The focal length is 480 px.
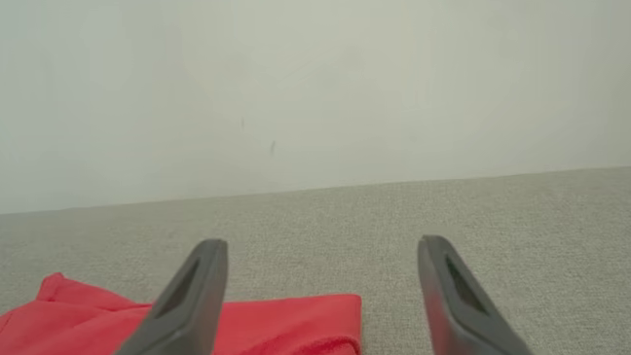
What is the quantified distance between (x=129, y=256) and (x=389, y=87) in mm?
353

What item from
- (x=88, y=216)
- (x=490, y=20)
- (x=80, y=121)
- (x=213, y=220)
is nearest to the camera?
(x=213, y=220)

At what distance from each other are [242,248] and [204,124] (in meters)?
0.301

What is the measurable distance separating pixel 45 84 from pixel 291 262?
0.478 metres

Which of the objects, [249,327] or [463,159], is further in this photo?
[463,159]

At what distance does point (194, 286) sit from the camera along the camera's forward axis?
0.307ft

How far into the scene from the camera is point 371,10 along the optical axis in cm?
55.5

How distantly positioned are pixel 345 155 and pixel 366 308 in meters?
0.356

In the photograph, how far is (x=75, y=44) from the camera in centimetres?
61.3

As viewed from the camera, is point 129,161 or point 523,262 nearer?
point 523,262

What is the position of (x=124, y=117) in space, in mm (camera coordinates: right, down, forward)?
(-245, -76, 637)

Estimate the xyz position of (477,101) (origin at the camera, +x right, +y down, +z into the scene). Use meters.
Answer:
(0.193, -0.090, 0.571)

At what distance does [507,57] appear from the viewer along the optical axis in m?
0.550

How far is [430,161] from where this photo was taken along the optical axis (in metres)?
0.601

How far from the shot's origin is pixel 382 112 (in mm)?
590

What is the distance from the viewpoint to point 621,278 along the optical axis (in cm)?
27.0

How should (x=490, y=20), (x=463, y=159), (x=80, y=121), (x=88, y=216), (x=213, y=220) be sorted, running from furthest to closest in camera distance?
(x=80, y=121)
(x=463, y=159)
(x=490, y=20)
(x=88, y=216)
(x=213, y=220)

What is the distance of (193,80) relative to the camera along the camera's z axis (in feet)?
1.998

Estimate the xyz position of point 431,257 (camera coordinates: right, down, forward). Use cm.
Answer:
(2.5, 1.7, 9.8)

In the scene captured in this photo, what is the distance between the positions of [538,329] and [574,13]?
1.376 ft

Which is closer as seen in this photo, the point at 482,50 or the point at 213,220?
the point at 213,220

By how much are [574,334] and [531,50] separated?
0.398 m

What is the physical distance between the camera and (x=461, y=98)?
1.875 feet
